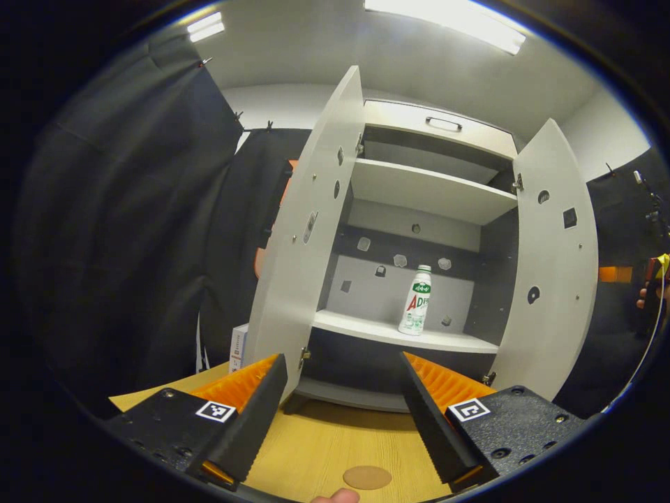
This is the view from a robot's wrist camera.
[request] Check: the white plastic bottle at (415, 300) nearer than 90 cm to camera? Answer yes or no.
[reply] Yes.
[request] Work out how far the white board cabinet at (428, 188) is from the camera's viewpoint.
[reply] Maybe 57.8 cm.
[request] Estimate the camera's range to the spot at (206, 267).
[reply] About 89.9 cm.
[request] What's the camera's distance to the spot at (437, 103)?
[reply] I'd say 141.1 cm.
